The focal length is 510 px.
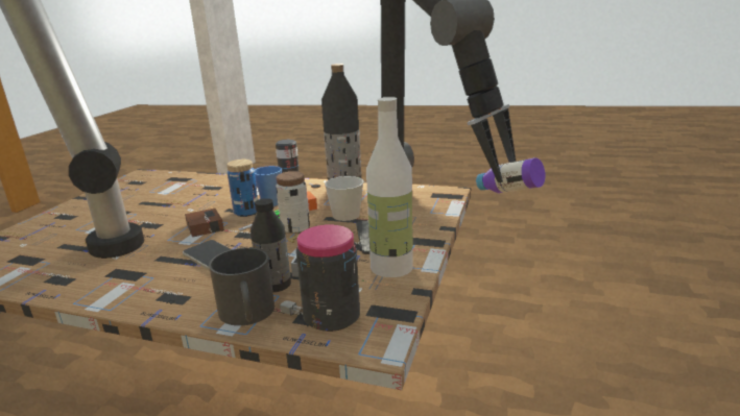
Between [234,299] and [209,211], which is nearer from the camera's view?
[234,299]

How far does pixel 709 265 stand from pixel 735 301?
0.276 meters

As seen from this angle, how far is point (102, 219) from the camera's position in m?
0.996

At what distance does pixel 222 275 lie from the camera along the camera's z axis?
743mm

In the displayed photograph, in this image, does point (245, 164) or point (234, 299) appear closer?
point (234, 299)

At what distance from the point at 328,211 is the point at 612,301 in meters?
1.263

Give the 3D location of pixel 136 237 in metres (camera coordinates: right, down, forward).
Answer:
(-0.484, 0.060, 1.031)

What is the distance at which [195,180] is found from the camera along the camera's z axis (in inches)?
57.12

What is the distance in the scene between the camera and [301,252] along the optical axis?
0.723 m

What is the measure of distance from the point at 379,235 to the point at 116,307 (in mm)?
460

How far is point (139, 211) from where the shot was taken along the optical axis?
1.246 m

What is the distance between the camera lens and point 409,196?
859 mm

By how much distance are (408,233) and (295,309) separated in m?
0.232

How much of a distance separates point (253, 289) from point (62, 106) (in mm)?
513

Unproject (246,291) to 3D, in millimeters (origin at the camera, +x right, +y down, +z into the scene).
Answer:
(-178, 120, 726)

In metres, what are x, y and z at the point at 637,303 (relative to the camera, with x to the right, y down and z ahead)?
(0.958, 0.347, 1.902)

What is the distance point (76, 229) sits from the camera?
1.152m

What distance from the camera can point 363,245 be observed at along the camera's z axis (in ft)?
3.276

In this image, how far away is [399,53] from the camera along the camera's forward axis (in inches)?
43.25

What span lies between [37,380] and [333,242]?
1.455 m
